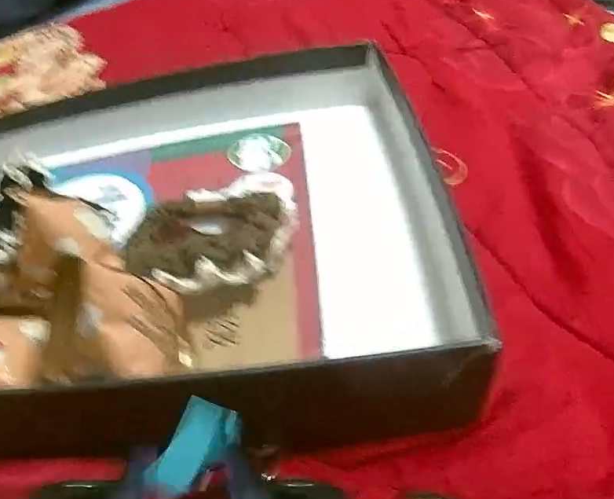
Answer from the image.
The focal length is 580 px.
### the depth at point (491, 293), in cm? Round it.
Somewhere near 23 centimetres.

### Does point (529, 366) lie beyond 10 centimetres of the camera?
yep

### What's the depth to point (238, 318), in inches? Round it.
9 inches from the camera.

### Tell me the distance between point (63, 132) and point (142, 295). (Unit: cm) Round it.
The distance is about 19 centimetres.

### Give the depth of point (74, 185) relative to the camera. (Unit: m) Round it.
It's 0.31 metres away.

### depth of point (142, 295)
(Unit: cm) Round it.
Roughly 18 centimetres.

